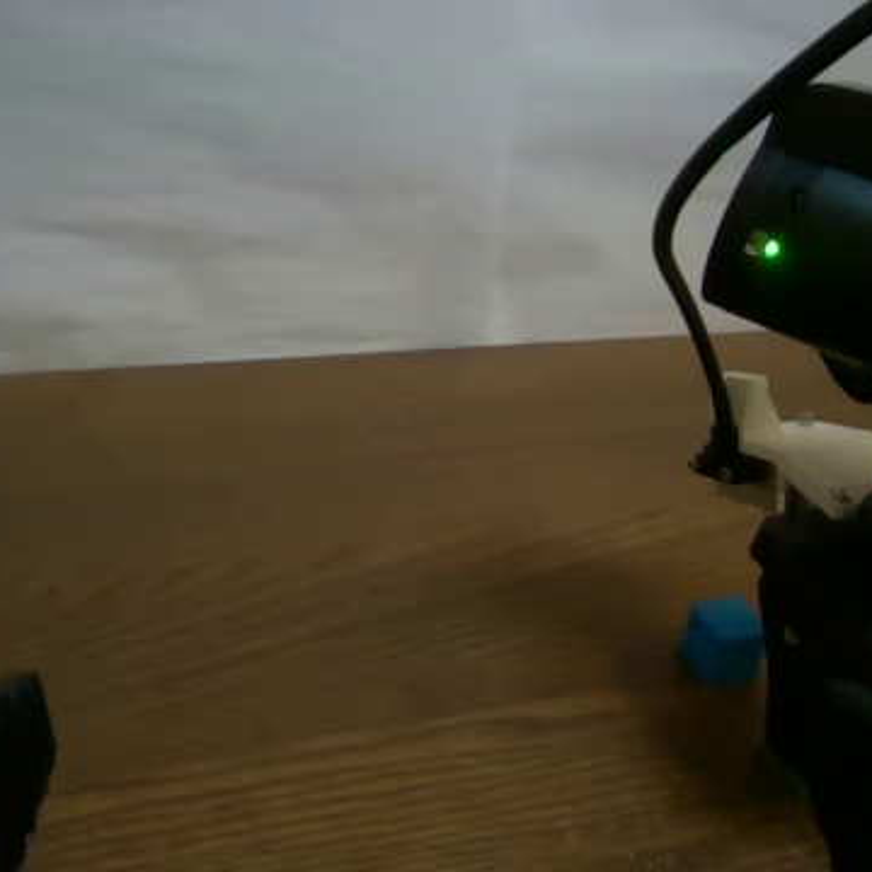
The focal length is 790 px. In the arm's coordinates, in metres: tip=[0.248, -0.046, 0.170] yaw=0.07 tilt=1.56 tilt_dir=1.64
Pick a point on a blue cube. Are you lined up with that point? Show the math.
Blue cube: at (723, 633)
Where the gripper would land if lowered straight down: below the image
Gap right in the image ~ 0.130 m
Gap up in the image ~ 0.206 m
Image right, in the arm's axes = (cos(yaw), sin(yaw)) = (cos(0.07), sin(0.07)) = (0.998, 0.070)
Image up, in the arm's axes = (-sin(yaw), cos(yaw)) = (-0.070, 0.998)
Move = gap right * image right + gap up * image up = 0.130 * (0.998, 0.070) + 0.206 * (-0.070, 0.998) = (0.115, 0.215) m
Target = tip + move = (0.248, -0.046) + (0.115, 0.215) = (0.363, 0.169) m
Distance to move = sqrt(0.115**2 + 0.215**2) = 0.244 m
Lined up (within 0.02 m)? 0.244 >= 0.02, so no
